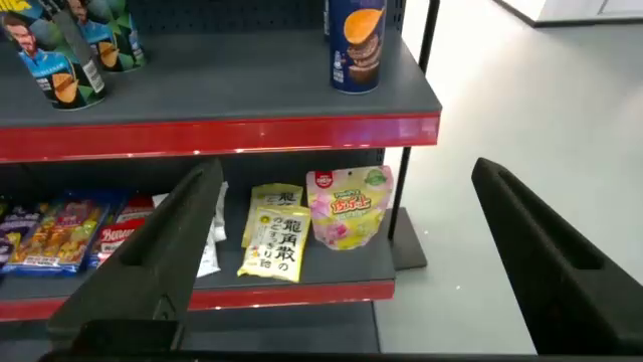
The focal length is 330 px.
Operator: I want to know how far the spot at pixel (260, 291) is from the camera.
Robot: Around 69.2 cm.
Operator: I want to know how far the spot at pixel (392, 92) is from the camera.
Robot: Around 42.3 cm.
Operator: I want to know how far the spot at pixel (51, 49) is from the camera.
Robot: Around 35.7 cm.
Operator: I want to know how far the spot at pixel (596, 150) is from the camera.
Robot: Around 180.7 cm.
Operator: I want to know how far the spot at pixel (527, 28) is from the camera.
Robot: Around 278.3 cm.
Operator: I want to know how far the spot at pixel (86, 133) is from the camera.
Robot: Around 38.9 cm.
